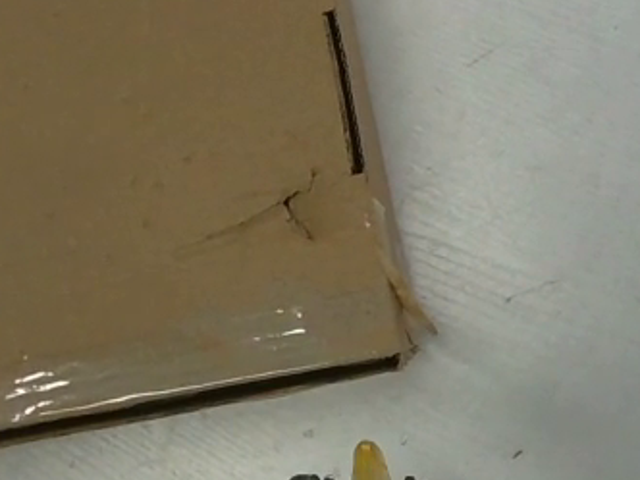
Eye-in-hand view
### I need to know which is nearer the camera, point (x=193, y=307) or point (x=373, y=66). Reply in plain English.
Of point (x=373, y=66) and point (x=193, y=307), the one nearer the lens is point (x=193, y=307).

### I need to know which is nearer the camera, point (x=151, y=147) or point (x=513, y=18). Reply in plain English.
Of point (x=513, y=18) and point (x=151, y=147), the one nearer the lens is point (x=151, y=147).

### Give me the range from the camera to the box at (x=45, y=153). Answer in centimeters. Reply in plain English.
Relative to the camera, the box at (x=45, y=153) sits at a depth of 26.6 centimeters.

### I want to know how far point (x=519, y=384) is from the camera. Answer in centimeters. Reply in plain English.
The camera is separated from point (x=519, y=384) by 28.4 centimeters.

